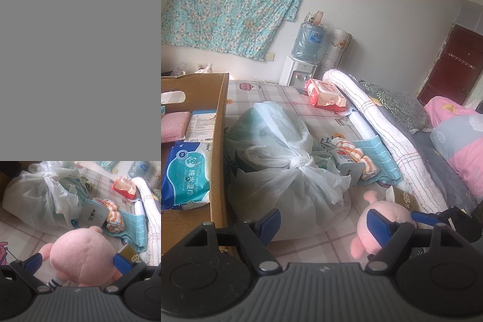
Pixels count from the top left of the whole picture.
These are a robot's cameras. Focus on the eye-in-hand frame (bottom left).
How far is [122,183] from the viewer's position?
0.461m

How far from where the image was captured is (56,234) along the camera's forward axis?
23.1 cm

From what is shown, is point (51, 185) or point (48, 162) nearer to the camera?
point (51, 185)

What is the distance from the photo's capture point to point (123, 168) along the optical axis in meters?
1.478

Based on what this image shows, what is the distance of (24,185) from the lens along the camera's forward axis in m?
0.190

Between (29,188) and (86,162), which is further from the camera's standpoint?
(86,162)

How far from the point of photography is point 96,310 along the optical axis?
47 millimetres

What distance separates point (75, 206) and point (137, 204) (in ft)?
1.162

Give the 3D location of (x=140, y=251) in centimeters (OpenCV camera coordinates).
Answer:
(15.3, 2.9, 27.6)

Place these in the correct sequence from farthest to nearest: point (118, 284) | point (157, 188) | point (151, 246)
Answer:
point (157, 188)
point (151, 246)
point (118, 284)

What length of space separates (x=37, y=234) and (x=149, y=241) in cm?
27.3

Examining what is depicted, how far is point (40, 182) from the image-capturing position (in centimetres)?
19.8

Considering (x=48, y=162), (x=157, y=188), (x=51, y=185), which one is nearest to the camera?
(x=51, y=185)

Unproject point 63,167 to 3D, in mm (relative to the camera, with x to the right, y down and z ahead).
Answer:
(-39, -167, 229)

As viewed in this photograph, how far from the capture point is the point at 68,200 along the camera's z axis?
0.659 feet

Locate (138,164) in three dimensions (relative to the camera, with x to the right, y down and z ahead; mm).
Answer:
(811, -1015, 1188)

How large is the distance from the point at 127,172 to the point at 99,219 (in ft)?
5.298

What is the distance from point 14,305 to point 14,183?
0.227m

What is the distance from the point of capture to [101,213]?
25.6cm

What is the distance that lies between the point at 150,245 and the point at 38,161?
1.375 ft

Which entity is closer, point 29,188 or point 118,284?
point 118,284

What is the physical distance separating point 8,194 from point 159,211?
0.454 m

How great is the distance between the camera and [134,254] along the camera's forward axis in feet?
0.746
